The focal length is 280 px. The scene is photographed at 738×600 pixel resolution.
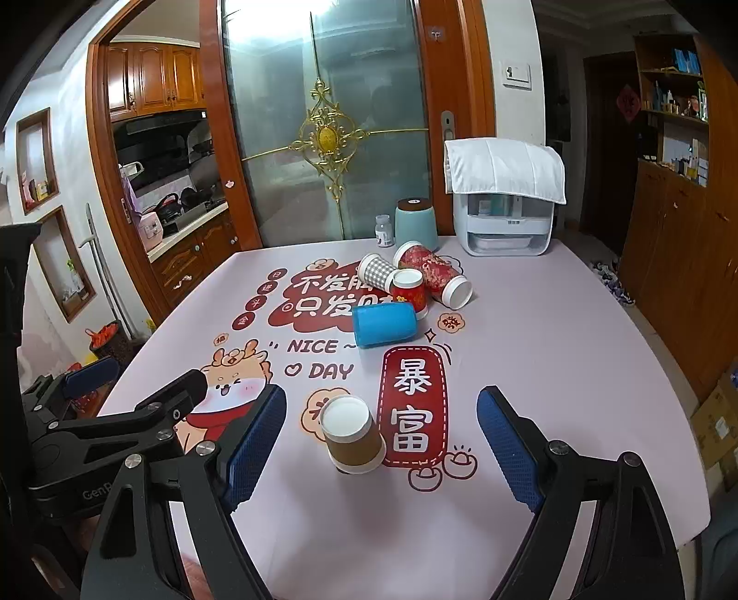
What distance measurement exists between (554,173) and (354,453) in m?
0.716

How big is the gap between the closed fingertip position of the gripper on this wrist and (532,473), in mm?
76

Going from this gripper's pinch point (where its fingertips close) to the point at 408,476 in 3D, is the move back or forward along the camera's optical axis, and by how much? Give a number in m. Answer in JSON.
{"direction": "forward", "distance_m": 0.170}

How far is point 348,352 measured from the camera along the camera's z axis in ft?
1.574

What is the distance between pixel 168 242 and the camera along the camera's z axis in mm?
1305

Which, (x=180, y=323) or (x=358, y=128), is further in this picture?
(x=358, y=128)

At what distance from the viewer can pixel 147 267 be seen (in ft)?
3.588

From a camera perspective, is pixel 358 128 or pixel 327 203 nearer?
pixel 358 128

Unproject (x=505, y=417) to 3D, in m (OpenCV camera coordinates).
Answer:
(0.047, 0.038, 0.095)

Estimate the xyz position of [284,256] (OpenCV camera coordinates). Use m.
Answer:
(-0.307, -0.193, 0.846)

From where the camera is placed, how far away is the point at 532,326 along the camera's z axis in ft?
1.572

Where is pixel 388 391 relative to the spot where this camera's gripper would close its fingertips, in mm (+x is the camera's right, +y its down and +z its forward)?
(9, 73, 278)

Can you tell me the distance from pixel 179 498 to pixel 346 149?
88.9 centimetres

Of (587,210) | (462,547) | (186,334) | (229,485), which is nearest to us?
(229,485)

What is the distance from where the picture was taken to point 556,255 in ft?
2.267

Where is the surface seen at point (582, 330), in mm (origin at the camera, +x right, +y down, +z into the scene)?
(390, 26, 451)

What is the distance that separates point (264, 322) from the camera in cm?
57.6

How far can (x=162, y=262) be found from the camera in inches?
49.80

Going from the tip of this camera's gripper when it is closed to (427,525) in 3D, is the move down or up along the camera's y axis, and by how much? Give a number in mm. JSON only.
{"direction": "down", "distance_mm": 192}

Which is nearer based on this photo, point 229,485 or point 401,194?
point 229,485

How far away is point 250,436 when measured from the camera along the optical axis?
0.085 metres

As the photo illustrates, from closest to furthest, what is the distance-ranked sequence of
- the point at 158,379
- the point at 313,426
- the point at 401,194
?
the point at 313,426
the point at 158,379
the point at 401,194

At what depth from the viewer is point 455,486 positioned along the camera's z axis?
281mm

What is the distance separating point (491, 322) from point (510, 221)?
295 mm

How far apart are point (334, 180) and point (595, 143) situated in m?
3.192

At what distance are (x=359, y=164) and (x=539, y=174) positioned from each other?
1.711 feet

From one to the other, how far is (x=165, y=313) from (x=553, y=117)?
4042mm
